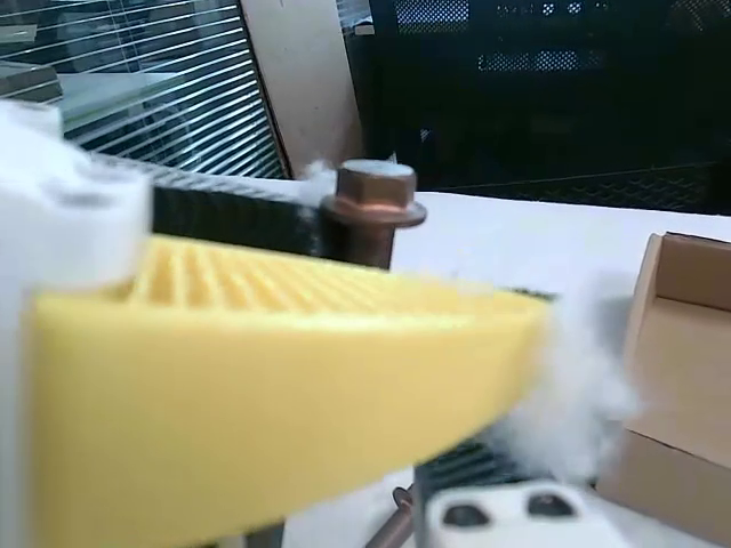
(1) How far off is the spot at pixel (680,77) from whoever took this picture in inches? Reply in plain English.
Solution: 27 inches, roughly.
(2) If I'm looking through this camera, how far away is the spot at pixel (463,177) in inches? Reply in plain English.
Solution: Maybe 32 inches.
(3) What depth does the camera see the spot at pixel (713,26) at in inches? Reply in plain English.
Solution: 25 inches or so.
